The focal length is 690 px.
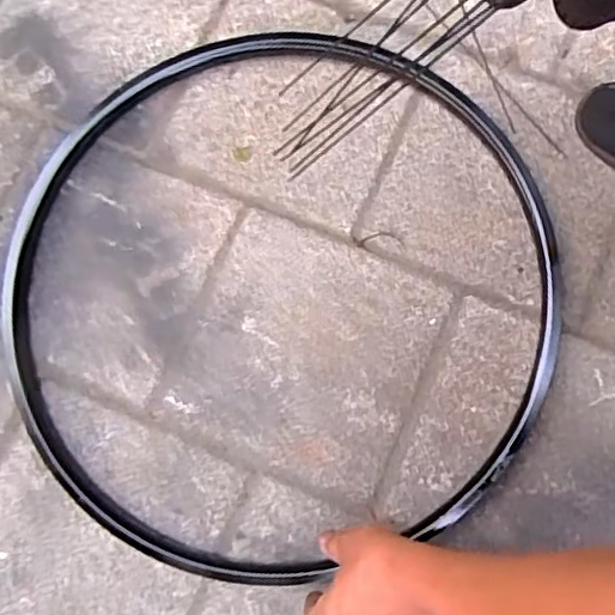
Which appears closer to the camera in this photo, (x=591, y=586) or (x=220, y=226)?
(x=591, y=586)

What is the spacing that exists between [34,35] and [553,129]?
0.600m

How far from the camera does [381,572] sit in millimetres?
505

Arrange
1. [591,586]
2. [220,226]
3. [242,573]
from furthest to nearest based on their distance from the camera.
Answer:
[220,226] → [242,573] → [591,586]

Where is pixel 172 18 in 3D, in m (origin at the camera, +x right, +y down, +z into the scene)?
(-0.153, -0.332, 0.801)

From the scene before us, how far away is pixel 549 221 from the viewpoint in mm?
707

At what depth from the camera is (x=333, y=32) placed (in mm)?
779

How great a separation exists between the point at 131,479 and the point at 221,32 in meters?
0.495

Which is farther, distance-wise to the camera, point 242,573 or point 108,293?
point 108,293

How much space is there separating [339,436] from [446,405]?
0.371 feet

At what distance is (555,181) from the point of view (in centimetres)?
71.6

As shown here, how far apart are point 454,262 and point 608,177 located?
0.618 ft

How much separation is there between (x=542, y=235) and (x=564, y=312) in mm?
83

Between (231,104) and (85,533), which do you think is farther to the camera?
(231,104)

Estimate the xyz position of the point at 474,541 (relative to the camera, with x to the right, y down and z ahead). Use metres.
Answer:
(0.162, 0.225, 0.656)

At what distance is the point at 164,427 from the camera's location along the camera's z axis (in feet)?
2.341

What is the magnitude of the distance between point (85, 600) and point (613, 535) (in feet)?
1.688

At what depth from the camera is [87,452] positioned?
0.717 m

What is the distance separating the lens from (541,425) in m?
0.673

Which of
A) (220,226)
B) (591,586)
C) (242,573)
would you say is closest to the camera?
(591,586)

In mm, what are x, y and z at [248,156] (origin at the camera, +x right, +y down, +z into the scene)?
(-63, -167, 762)

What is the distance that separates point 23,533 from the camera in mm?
707

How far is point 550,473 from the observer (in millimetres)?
663
